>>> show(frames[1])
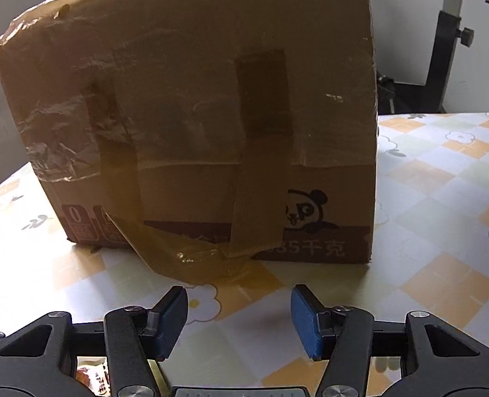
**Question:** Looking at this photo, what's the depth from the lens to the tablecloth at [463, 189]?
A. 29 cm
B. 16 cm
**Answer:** A.

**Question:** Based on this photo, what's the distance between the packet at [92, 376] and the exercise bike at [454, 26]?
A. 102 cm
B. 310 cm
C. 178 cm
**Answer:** A.

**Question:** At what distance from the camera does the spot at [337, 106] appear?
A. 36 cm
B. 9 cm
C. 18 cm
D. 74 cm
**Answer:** C.

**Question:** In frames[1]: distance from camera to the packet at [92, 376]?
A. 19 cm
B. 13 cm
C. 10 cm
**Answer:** A.

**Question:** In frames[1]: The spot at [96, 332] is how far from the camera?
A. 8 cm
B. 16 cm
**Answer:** A.

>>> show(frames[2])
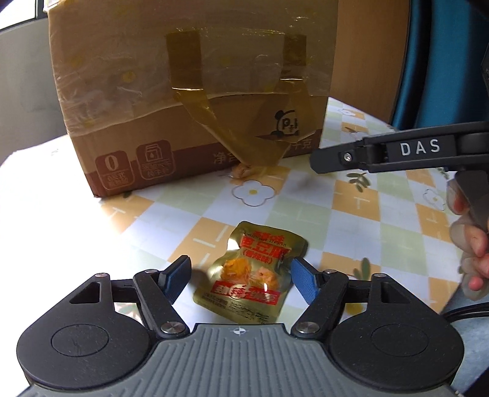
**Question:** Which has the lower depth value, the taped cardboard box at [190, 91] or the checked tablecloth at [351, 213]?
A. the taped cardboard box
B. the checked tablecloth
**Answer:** A.

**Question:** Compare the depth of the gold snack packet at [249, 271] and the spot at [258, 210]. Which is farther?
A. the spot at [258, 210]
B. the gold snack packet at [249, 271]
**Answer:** A.

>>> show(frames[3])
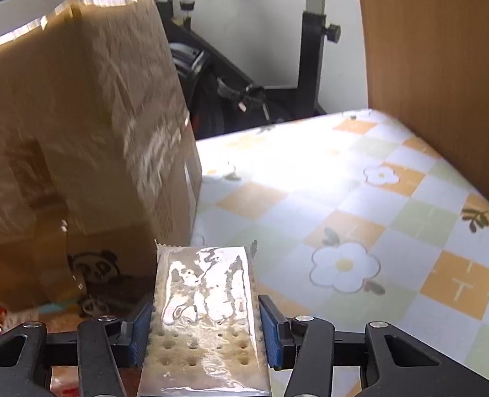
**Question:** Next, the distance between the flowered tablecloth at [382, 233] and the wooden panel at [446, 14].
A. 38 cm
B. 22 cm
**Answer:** A.

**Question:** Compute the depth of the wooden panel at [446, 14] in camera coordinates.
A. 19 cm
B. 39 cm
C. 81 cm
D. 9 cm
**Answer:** B.

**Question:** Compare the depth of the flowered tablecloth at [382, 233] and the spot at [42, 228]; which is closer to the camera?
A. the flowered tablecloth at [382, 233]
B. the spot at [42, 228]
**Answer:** B.

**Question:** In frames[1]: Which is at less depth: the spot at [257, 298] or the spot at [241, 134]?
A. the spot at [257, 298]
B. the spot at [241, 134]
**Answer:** B.

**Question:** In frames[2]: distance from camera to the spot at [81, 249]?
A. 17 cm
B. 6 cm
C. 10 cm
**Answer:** A.

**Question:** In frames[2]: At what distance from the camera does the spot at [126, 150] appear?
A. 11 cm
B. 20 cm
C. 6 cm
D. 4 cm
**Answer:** B.

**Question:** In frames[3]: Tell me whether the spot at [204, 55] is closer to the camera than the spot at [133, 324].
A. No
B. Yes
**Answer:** A.

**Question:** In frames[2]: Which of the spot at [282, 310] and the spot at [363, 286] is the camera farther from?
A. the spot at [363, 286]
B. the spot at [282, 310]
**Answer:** B.

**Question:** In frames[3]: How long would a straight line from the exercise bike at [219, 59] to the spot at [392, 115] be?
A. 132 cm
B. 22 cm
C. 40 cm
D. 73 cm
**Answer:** D.

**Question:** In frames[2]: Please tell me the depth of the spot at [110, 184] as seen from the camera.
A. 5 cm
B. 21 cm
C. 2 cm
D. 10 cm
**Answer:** B.

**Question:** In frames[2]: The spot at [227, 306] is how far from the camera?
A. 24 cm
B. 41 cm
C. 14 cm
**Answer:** C.

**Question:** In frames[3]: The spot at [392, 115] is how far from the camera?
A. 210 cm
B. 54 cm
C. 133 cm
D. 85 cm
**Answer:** B.

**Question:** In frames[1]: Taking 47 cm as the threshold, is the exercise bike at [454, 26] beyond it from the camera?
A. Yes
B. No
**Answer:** A.

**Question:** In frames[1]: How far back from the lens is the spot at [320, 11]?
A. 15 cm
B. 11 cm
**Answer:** A.

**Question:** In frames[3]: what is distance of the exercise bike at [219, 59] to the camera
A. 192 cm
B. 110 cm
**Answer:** B.

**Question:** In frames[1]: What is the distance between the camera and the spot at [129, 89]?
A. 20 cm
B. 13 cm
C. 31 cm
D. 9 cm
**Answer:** A.

